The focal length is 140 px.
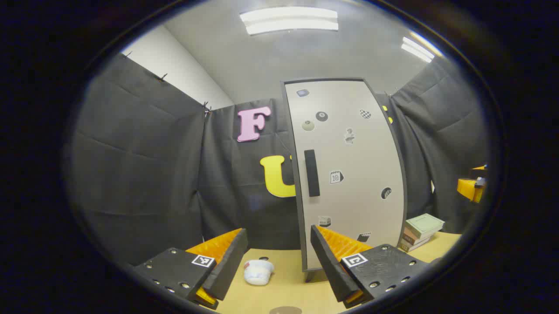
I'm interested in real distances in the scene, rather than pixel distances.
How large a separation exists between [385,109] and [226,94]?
2902 millimetres

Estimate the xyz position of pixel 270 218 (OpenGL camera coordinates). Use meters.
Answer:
(-0.053, -0.471, -0.885)

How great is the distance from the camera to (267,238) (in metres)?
0.851

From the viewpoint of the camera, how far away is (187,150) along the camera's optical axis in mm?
950

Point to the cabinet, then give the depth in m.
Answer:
[349, 174], 0.390 m

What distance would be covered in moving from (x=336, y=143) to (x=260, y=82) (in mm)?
2584

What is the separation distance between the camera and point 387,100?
0.959 meters

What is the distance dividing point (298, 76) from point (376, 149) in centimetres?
248.6

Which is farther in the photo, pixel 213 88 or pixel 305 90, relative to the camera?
pixel 213 88

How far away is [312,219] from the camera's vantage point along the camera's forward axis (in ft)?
1.287

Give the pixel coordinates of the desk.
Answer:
[284,288]

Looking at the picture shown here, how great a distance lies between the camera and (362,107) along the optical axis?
423 mm

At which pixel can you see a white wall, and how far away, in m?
[183, 78], 1.245 m

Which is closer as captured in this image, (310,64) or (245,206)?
(245,206)

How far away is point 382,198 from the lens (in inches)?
13.31

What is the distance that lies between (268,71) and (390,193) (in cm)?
263.3

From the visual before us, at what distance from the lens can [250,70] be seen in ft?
6.530

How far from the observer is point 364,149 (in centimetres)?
38.9

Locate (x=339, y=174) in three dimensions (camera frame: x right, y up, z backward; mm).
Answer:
(187, -54, -401)

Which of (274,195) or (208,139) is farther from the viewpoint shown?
(208,139)
